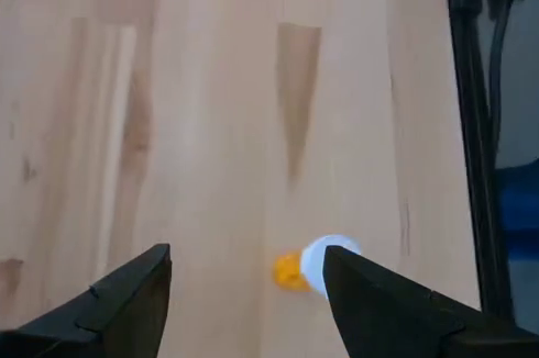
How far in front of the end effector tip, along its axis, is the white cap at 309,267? 3.4 centimeters
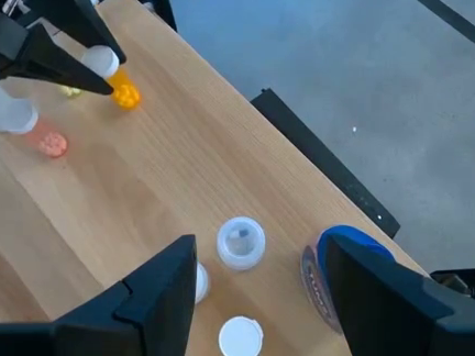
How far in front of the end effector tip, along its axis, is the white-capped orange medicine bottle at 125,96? 23.0 centimeters
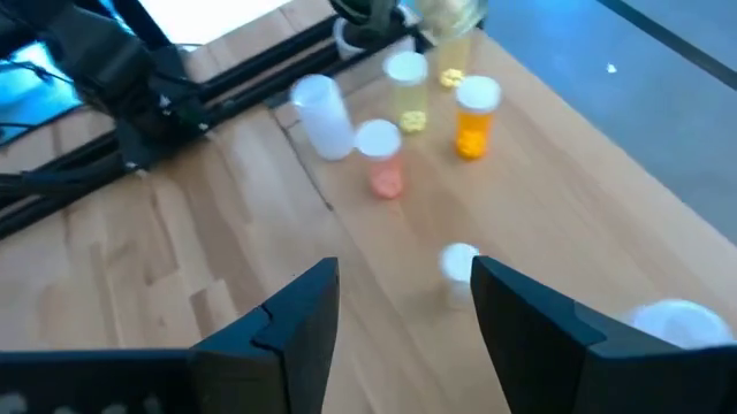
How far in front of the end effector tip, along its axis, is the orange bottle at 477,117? 14.1 centimeters
